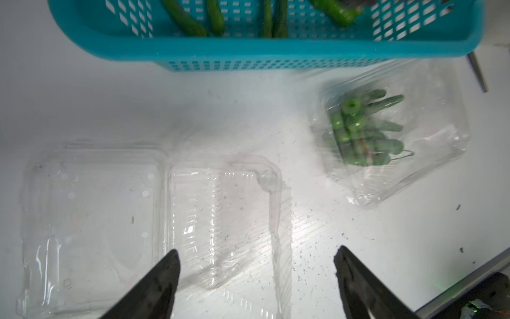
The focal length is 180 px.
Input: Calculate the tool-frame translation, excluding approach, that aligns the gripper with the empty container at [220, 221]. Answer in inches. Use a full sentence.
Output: The alignment correction needed for the empty container at [220, 221] in the tool frame is 1.6 in left and 3.1 in down.
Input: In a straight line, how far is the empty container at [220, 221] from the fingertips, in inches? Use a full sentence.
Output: The straight-line distance between the gripper tips and the empty container at [220, 221] is 5.3 in.
